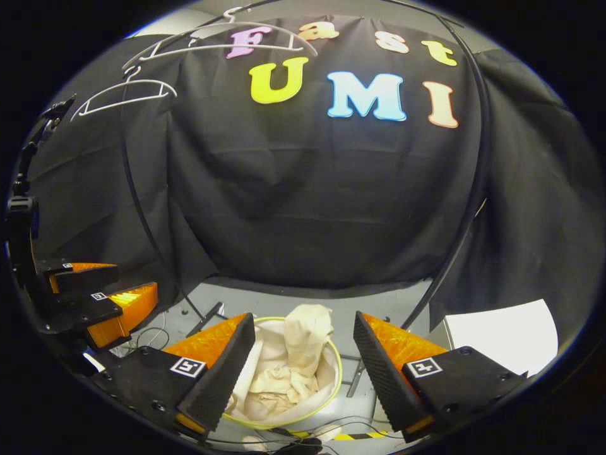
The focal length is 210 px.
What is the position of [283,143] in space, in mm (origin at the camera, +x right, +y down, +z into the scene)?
(-85, -401, 783)

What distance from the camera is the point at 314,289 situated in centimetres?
115.0

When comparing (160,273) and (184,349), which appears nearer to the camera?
(184,349)

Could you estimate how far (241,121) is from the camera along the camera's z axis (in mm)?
760

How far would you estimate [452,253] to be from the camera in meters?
0.24

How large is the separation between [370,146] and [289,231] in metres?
0.57

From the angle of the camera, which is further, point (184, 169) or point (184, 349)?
point (184, 169)

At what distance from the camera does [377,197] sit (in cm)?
83.4

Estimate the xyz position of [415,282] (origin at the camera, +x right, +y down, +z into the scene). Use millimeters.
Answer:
(725, 395, 1110)

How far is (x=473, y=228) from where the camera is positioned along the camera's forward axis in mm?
741

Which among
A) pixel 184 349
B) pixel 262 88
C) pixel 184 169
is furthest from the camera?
pixel 184 169

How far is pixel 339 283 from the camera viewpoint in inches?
43.21

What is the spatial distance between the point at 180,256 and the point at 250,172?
28.58 inches

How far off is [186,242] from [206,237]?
5.73 inches

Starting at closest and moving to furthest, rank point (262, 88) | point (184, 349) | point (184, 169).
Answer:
point (184, 349), point (262, 88), point (184, 169)

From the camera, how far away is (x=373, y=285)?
3.691 ft

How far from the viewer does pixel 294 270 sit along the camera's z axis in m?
1.07

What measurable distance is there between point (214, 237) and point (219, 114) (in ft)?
2.34

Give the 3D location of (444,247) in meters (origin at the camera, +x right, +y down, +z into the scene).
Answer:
(0.777, 0.119, 0.905)

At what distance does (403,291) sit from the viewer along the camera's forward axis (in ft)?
3.53

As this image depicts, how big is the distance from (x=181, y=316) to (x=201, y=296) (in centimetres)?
21.1

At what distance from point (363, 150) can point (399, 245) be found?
560mm

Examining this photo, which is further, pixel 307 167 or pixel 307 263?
pixel 307 263
